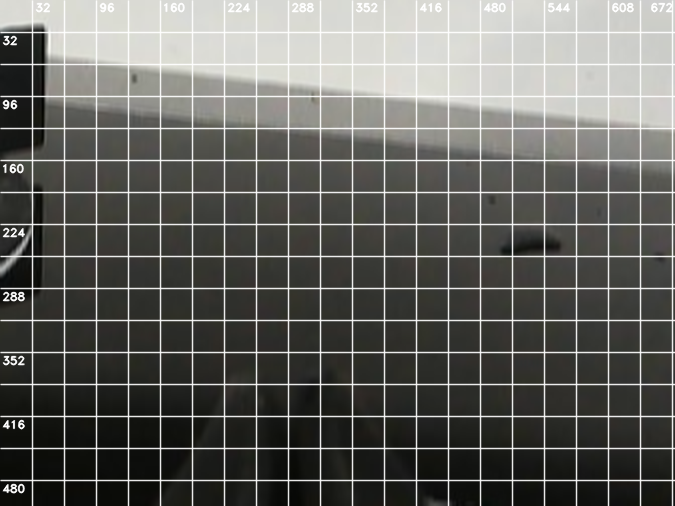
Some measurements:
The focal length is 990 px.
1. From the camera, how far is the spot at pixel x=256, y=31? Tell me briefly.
Roughly 55.3 cm from the viewpoint.
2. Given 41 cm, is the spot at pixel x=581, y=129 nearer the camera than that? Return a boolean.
false
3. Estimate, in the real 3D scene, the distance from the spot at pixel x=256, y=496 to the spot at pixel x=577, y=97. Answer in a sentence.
That's roughly 52.0 cm.
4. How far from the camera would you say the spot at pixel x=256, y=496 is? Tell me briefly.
Looks like 8.7 cm.
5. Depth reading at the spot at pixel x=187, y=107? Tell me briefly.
50.4 cm, roughly.
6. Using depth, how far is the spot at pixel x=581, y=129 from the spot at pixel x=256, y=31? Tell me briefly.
Roughly 19.1 cm.
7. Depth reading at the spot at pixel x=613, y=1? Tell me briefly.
Around 54.8 cm.
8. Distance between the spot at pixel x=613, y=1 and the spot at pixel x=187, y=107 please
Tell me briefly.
About 24.3 cm apart.
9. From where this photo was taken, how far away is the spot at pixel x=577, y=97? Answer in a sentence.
It's roughly 57.3 cm from the lens.
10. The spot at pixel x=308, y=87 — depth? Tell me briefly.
Somewhere near 56.7 cm.
